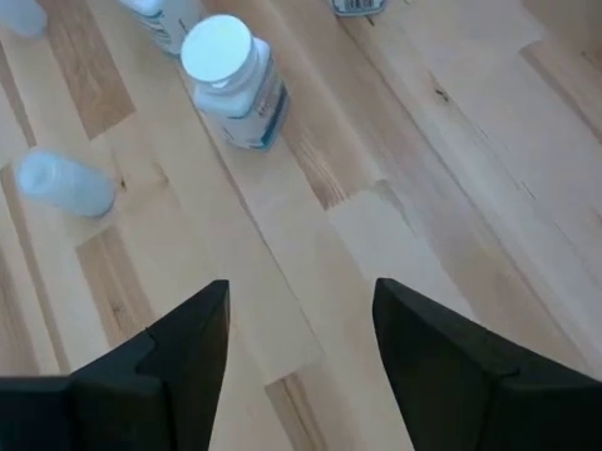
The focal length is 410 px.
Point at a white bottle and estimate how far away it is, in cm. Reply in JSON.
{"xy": [60, 182], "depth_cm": 26.1}
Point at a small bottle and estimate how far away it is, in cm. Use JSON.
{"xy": [24, 25], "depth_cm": 35.4}
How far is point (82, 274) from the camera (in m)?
0.305
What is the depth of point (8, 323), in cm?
31.3
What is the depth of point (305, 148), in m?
0.279
